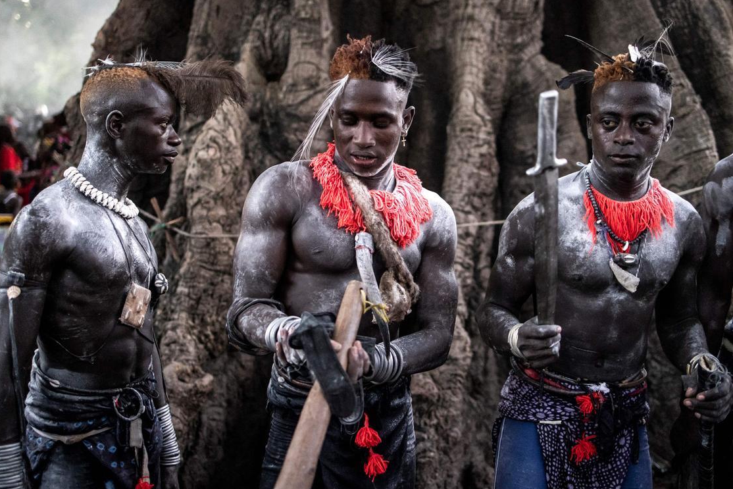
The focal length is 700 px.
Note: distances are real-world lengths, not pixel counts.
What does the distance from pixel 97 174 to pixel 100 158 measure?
0.06 metres

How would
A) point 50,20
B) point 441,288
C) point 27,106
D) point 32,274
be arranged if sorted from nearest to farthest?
point 32,274 < point 441,288 < point 50,20 < point 27,106

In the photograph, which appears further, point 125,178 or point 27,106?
point 27,106

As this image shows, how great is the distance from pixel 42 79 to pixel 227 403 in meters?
31.6

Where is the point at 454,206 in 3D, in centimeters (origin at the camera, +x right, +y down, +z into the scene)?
(65, -28, 513)

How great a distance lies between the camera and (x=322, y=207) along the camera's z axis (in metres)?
2.93

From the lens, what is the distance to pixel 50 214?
2.64m

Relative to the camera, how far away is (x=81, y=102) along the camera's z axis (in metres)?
2.96

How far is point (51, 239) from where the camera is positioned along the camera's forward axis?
260 centimetres

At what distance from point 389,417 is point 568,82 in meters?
1.73

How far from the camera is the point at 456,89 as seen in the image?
546 centimetres

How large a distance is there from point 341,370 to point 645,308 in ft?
5.39

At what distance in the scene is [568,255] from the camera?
3.05 m

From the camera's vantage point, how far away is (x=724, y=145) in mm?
5802

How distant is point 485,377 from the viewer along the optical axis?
5.23 m

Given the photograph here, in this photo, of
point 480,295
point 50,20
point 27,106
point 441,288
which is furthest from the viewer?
point 27,106

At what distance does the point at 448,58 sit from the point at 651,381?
2955 millimetres

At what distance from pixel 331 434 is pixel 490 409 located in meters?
2.53

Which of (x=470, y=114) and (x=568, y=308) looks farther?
(x=470, y=114)

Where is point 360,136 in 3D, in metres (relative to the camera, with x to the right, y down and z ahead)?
(-0.02, -0.45, 2.89)

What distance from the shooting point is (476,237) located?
17.1ft

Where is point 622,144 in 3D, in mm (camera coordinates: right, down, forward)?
(1122, -438, 3046)

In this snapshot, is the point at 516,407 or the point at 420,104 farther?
the point at 420,104
